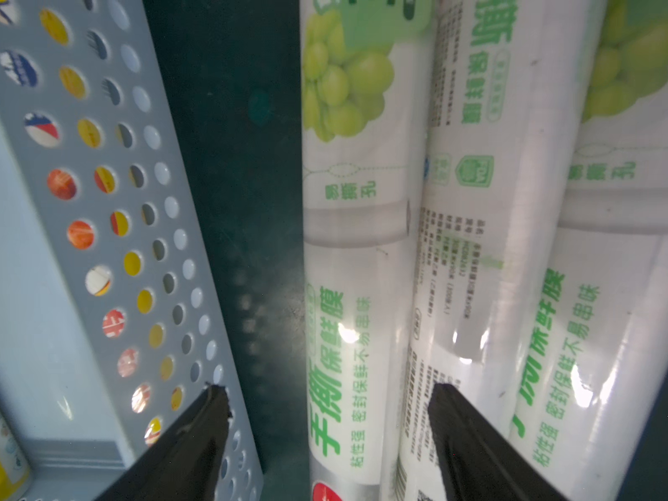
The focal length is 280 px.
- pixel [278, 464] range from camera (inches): 7.9
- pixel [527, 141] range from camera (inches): 3.3
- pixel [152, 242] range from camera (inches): 4.4
